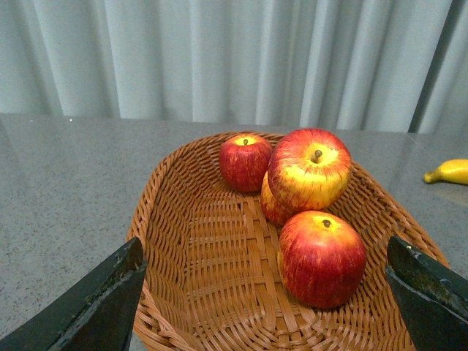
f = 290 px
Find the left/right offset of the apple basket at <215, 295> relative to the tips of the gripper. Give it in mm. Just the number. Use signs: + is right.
-24
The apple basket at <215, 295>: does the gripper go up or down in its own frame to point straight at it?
down
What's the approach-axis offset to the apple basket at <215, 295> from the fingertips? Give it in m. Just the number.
0.086
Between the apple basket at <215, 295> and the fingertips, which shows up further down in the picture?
the apple basket at <215, 295>
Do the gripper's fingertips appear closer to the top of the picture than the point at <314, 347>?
yes
